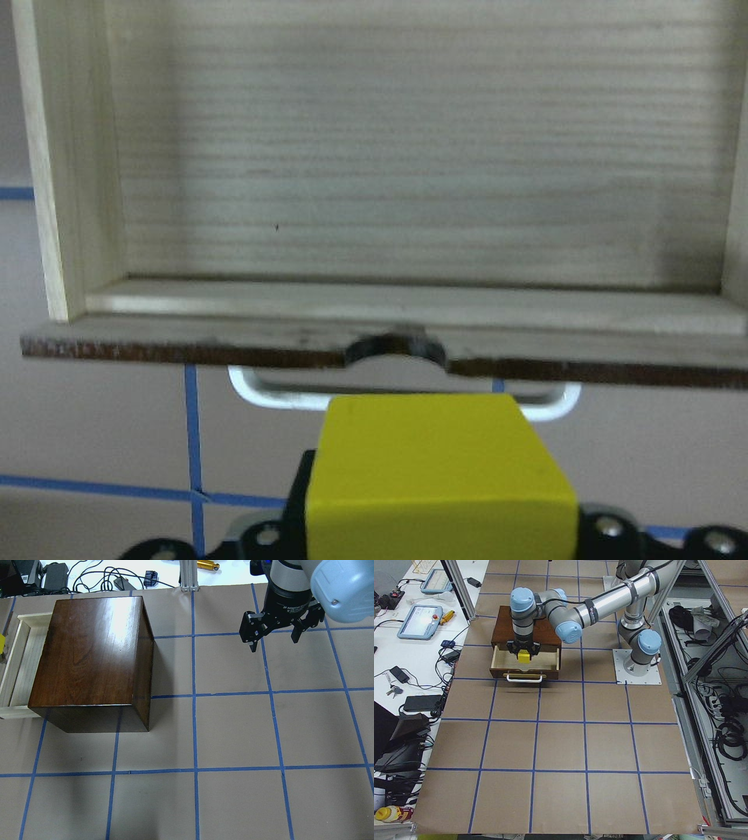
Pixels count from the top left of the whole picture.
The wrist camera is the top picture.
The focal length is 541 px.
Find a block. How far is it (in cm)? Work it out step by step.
Location: (439, 481)
Edges: (311, 476), (565, 476)
Size in pixels = 565 - 311 = 254 px
Actual size ≈ 5.3 cm
Distance = focal length * actual size / size in pixels = 541 * 5.3 / 254 = 11.3 cm
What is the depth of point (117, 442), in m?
0.430
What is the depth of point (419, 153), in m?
0.269
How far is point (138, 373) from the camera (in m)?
0.419
